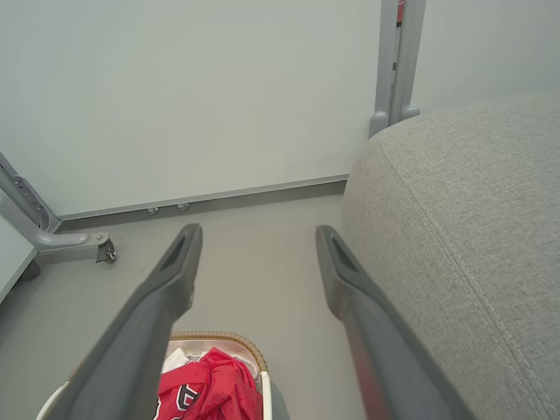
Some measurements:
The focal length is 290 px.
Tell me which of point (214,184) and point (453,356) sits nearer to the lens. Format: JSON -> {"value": "point (453,356)"}
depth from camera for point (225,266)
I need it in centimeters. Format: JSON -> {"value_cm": 66.0}
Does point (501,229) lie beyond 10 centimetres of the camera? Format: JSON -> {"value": true}
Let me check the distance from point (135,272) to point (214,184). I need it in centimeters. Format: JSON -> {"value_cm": 30.3}
